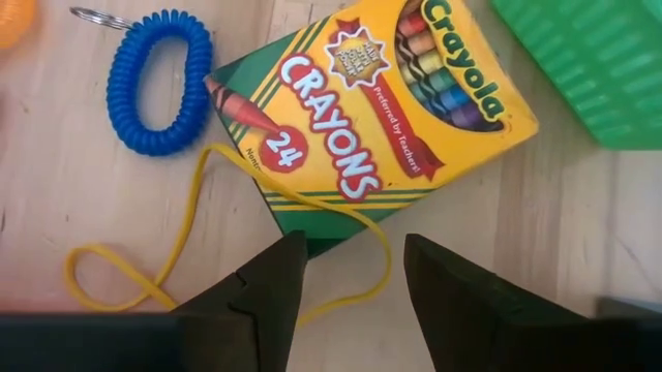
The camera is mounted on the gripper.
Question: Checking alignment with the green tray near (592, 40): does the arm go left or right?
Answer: right

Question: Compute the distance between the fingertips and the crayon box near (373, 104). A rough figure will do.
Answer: 5 cm

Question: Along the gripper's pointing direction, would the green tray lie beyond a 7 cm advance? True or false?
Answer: false

